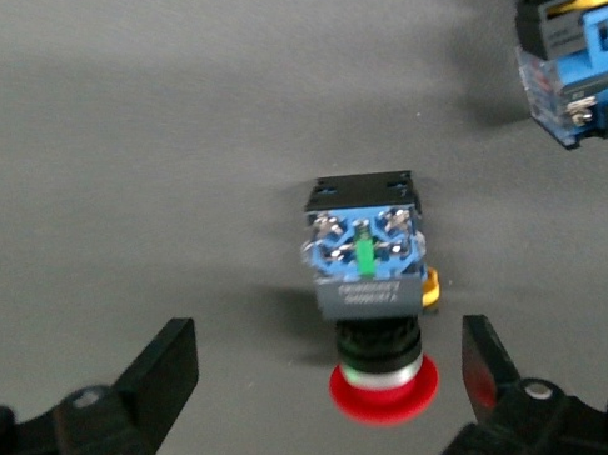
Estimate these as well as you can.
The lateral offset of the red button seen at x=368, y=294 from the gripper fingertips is 1.2cm right.
